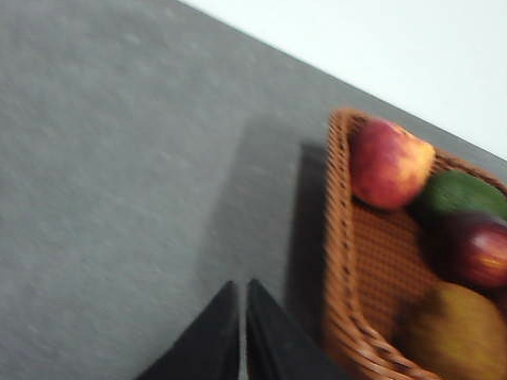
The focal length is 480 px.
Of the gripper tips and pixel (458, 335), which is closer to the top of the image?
The gripper tips are nearer the top of the image than pixel (458, 335).
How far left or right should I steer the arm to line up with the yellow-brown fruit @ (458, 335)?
I'd say 0.115 meters right.
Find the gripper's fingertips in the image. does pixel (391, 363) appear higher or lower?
Pixel (391, 363) is lower in the image.
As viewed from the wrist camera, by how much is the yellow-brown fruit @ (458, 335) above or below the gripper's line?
Shift 0.101 meters down to line up.
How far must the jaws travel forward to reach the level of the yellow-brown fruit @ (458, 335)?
Roughly 0.112 meters ahead of the tips.
